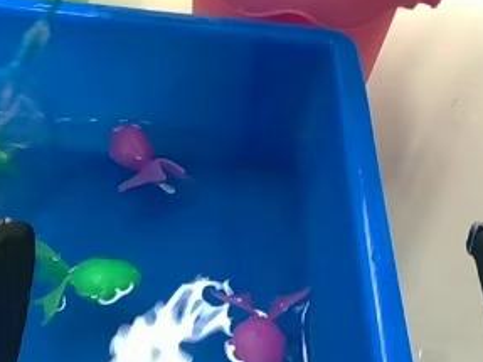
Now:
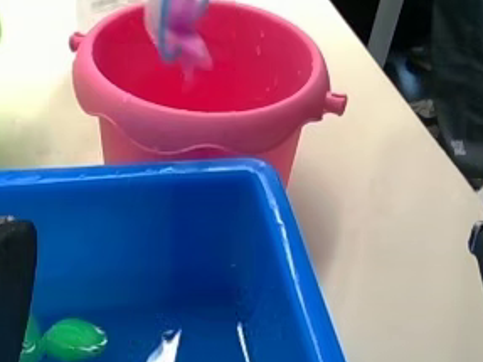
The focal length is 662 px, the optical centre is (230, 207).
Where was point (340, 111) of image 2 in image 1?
[434, 3]
